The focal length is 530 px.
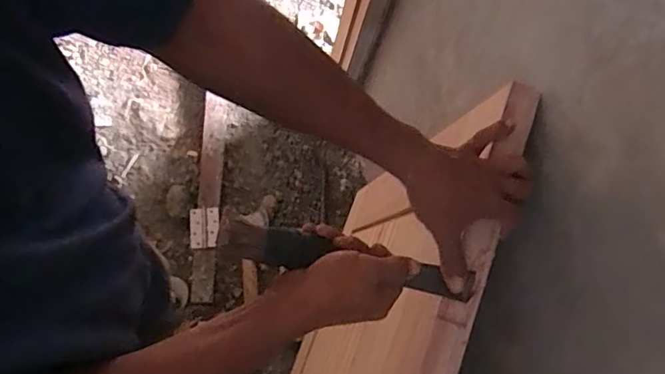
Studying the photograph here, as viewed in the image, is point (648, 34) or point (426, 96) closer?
point (648, 34)

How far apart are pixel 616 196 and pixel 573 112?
94mm

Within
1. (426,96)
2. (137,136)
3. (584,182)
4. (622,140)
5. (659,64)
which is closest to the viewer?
(659,64)

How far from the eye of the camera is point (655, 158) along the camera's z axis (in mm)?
416

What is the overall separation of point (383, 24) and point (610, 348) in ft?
2.236

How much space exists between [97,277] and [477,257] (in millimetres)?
344

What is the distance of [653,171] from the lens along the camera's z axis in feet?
1.372

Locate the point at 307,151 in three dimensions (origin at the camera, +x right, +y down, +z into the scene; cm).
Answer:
(-7.0, -10.0, 147.6)

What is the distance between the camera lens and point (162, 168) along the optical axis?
142.4 centimetres

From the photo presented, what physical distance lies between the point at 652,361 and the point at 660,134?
0.639 feet

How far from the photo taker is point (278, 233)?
55.67 inches

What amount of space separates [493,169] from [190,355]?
319 mm

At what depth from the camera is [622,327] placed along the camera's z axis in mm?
481

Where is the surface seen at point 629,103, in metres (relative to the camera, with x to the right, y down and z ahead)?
(0.248, -0.070, 0.439)

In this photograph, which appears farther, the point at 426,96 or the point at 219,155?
the point at 219,155

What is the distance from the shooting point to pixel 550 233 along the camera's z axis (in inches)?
22.40

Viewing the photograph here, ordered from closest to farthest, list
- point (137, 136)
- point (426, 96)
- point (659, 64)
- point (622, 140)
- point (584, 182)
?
point (659, 64)
point (622, 140)
point (584, 182)
point (426, 96)
point (137, 136)

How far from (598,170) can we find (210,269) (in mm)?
1054

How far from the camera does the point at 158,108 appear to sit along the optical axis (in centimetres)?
144.8

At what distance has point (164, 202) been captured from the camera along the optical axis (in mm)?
1404

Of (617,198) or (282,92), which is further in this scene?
(617,198)

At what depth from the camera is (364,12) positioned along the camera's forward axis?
986 millimetres

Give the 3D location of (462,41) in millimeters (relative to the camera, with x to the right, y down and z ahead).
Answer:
(181, -203, 732)
